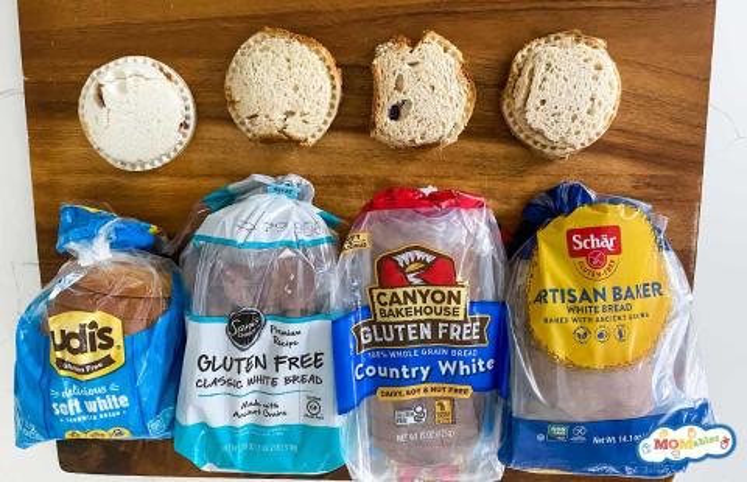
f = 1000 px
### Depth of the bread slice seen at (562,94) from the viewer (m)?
about 0.762 m

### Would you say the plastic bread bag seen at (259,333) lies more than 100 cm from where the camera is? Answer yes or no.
no

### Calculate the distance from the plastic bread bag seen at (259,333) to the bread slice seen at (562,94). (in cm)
about 29.3 cm

